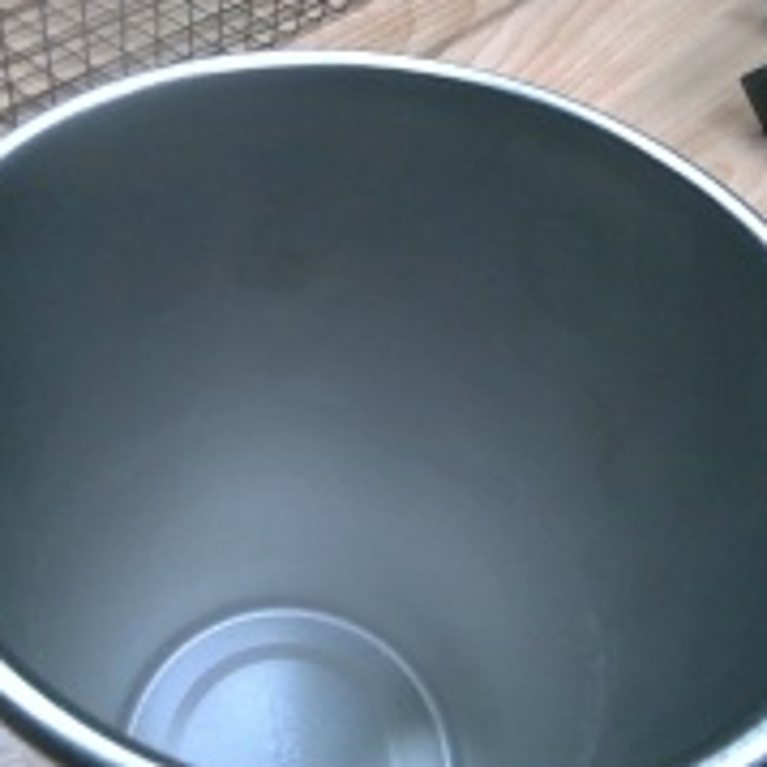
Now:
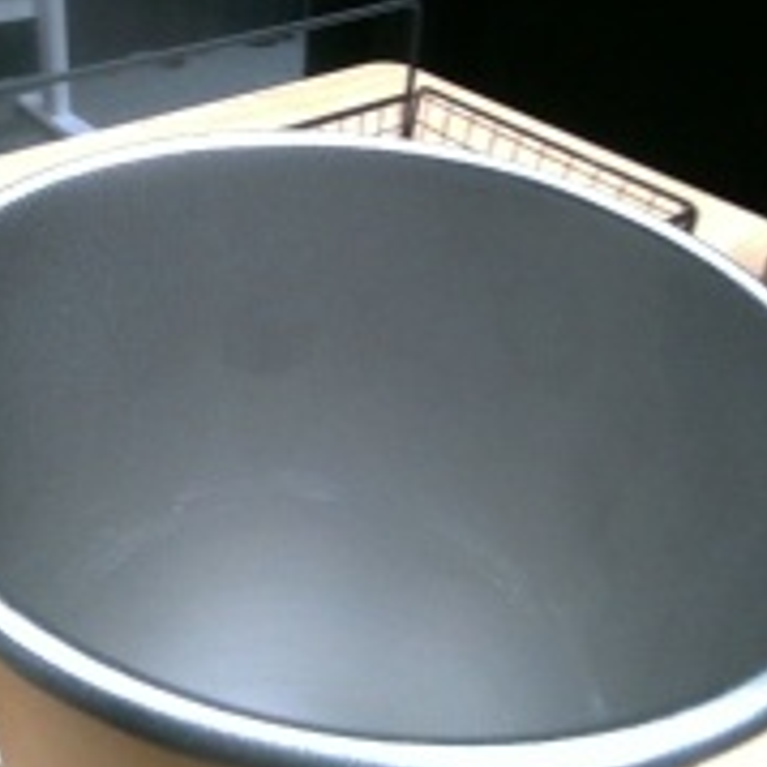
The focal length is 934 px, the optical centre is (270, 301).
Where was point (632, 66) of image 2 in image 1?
out of view
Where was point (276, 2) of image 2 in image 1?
out of view
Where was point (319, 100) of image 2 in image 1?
out of view
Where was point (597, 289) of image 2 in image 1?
moved
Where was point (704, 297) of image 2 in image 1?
on the gripper
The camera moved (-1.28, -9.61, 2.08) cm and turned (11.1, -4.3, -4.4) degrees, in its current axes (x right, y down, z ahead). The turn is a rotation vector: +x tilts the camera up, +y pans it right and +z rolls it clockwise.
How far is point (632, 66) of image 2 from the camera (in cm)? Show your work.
Match in image 1: out of view, so can't triangulate
Depth by eye: about 127.2 cm
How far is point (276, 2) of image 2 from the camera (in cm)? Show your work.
Match in image 1: out of view, so can't triangulate
Depth by eye: about 261.6 cm
